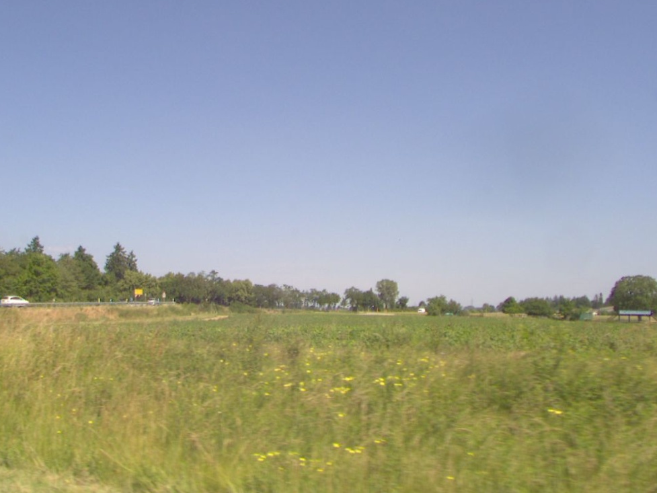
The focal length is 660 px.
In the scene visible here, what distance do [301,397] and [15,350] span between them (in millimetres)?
5772

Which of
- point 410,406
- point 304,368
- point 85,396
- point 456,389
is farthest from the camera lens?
point 304,368

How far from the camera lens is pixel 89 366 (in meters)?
9.85

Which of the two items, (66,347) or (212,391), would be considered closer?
(212,391)

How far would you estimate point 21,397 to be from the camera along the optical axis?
8.35 metres

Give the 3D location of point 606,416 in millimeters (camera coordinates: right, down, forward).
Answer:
(2773, 1660, 7007)

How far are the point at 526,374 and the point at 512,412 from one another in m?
0.45

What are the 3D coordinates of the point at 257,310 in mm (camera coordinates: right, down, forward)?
(-2645, 2266, 24044)

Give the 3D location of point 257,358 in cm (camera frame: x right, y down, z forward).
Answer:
(-108, 161, 977)

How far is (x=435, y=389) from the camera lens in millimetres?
8471

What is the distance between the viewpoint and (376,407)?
24.2ft

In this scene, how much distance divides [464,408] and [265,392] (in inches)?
93.8

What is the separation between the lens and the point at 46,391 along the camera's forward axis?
7.45 meters

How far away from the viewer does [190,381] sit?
29.4 feet

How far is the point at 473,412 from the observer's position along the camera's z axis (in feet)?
23.0

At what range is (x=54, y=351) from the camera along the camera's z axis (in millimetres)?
9334

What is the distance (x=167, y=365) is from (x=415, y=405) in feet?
12.5

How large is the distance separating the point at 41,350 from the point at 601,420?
7502 mm

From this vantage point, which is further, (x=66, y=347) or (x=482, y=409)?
(x=66, y=347)

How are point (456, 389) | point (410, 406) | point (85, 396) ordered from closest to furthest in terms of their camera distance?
1. point (410, 406)
2. point (85, 396)
3. point (456, 389)

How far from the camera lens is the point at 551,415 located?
7.43 m

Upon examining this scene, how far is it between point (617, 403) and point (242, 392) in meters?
4.19
